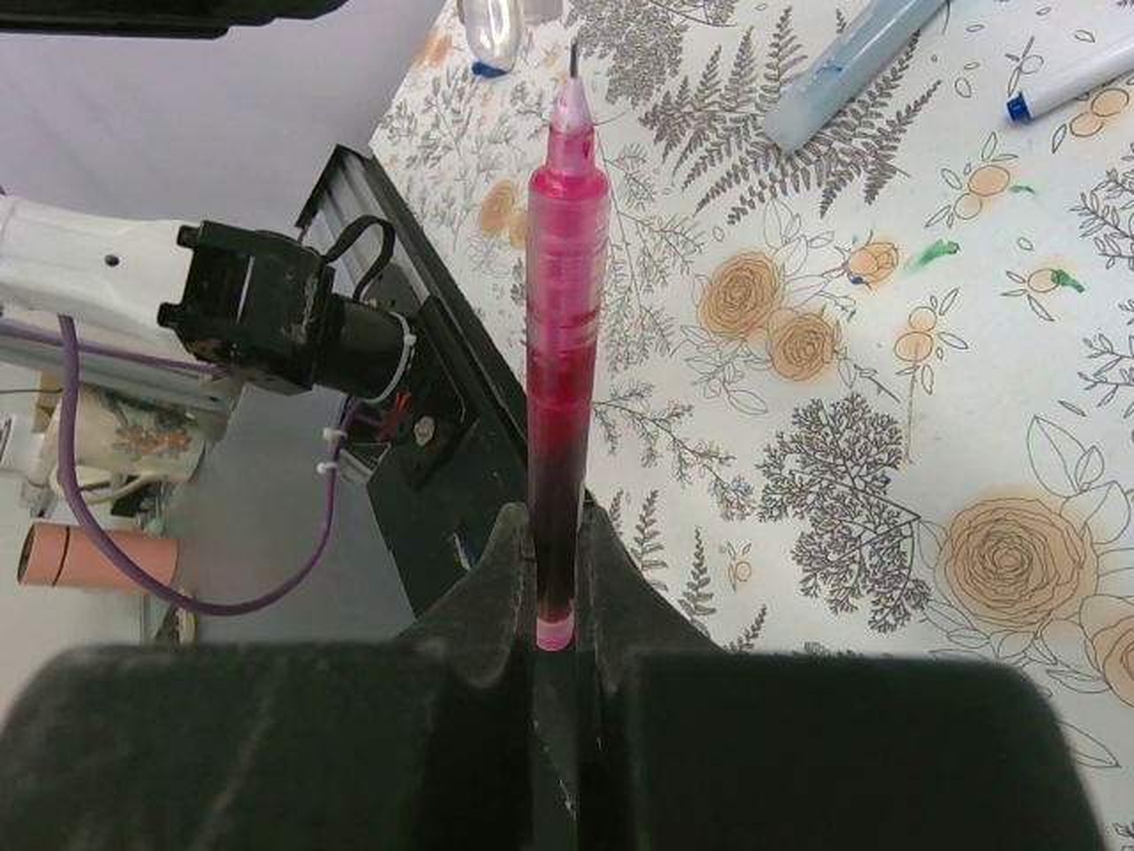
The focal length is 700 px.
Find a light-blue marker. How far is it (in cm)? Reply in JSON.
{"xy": [872, 39], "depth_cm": 26.7}
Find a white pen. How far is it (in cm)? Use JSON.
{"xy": [1056, 87], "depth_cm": 22.0}
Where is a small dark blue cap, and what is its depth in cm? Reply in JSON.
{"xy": [1017, 107], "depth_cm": 22.7}
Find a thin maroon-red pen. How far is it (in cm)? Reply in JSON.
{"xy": [569, 194], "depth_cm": 7.8}
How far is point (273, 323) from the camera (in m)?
0.39
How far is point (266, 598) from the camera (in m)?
0.45
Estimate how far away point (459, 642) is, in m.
0.08
